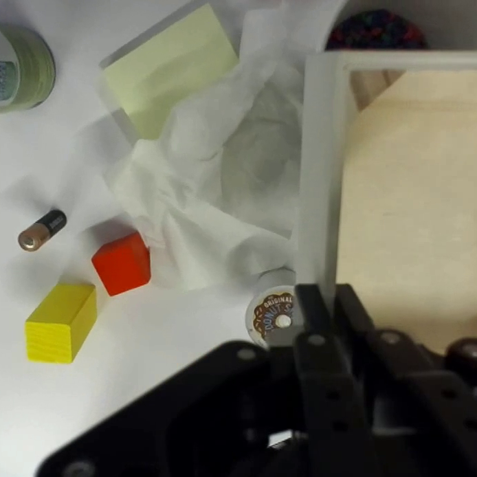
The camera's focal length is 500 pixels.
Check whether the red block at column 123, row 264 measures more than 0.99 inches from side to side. yep
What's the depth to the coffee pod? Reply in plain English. Close to 12.5 inches.
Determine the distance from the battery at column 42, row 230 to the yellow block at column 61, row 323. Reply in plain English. I get 2.2 inches.
